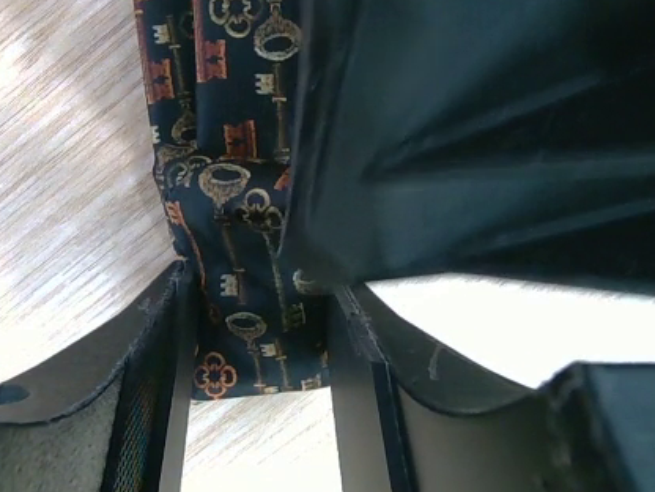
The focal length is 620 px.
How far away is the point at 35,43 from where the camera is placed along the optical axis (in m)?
0.131

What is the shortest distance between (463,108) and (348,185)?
0.069 ft

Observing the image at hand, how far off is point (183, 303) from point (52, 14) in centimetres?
7.1

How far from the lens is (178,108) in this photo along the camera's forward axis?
0.135 meters

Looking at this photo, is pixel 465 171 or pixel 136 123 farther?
pixel 136 123

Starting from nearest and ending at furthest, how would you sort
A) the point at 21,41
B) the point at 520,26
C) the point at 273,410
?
1. the point at 520,26
2. the point at 21,41
3. the point at 273,410

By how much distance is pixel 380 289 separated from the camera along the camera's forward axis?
161mm

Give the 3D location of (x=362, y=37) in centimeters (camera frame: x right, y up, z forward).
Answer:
(0.4, 2.2, 6.6)

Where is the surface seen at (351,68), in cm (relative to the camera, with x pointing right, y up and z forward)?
(0.3, 2.0, 7.0)

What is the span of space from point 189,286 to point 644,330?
12.6 cm

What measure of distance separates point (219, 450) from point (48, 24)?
11.4cm

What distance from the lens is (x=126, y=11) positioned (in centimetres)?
13.3

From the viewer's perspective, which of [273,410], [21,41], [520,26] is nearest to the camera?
[520,26]

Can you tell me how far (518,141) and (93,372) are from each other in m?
0.062

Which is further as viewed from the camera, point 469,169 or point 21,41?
point 21,41

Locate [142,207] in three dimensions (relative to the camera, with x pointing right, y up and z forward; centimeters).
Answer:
(-4.4, 0.9, 14.5)

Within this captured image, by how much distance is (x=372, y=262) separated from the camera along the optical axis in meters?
0.101

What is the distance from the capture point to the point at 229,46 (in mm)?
130

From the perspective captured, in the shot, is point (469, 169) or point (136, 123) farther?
point (136, 123)

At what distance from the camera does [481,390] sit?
78 millimetres

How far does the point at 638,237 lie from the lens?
0.077m

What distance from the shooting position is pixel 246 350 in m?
0.140

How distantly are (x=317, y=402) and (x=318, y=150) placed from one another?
100 mm
